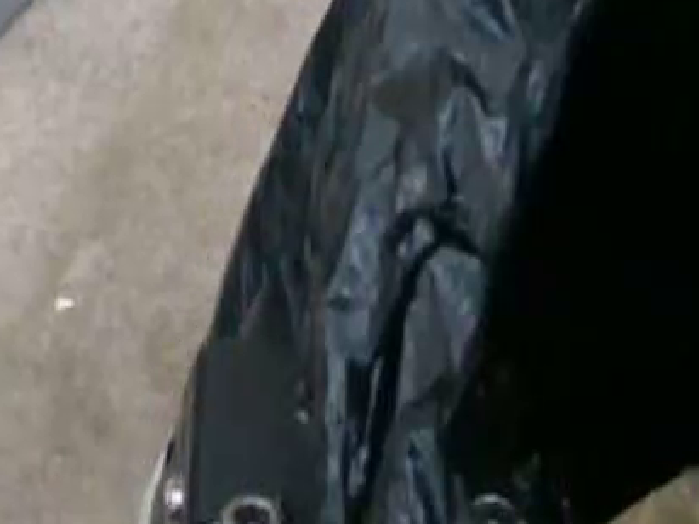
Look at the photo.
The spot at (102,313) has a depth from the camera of 50.5 centimeters.
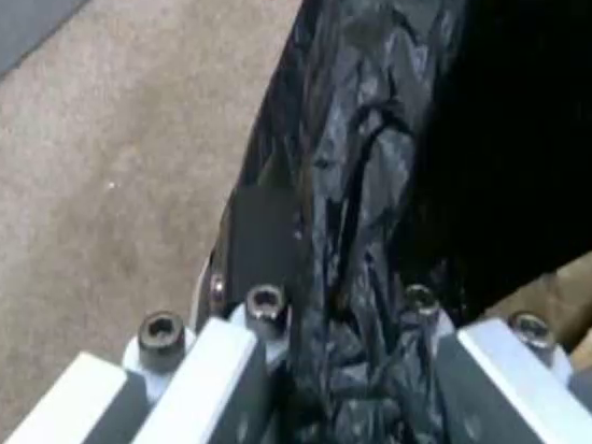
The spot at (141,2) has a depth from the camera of 60.5 centimeters.
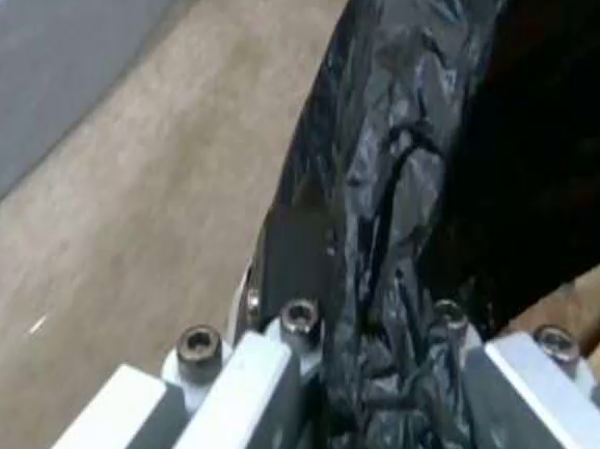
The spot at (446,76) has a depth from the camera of 10.9 centimeters.
